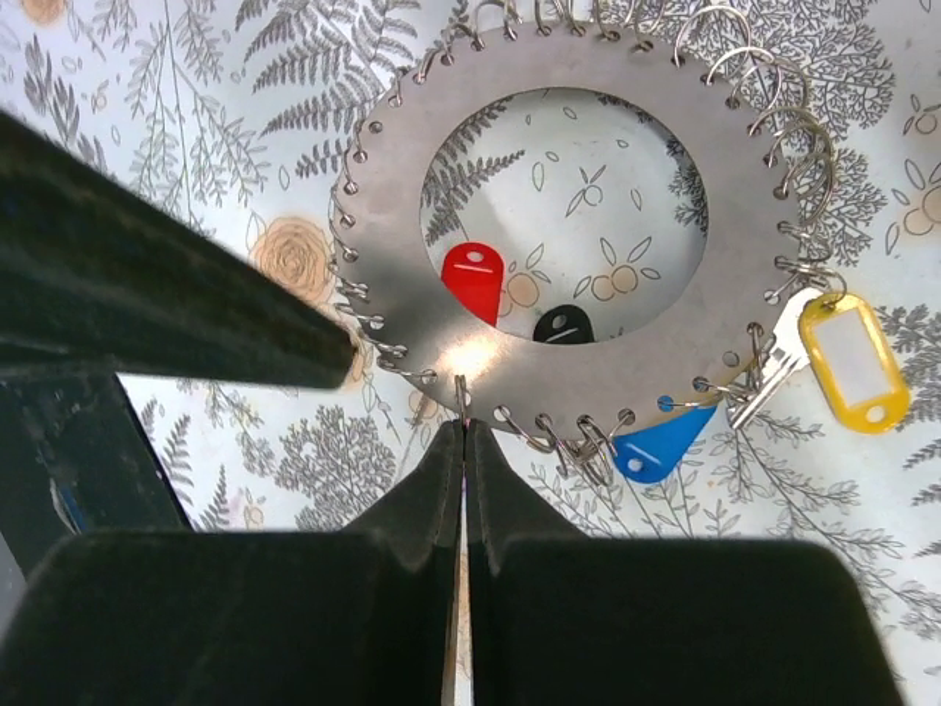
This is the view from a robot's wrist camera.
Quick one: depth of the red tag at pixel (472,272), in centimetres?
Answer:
It's roughly 20.6 centimetres from the lens.
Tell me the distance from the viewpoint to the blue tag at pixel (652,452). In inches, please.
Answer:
Maybe 7.3 inches.
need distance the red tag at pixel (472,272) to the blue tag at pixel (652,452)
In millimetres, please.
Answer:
That's roughly 86 millimetres.
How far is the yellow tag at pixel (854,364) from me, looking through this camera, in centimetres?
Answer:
The yellow tag at pixel (854,364) sits about 18.7 centimetres away.
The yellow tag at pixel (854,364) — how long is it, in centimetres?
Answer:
Probably 4.8 centimetres.
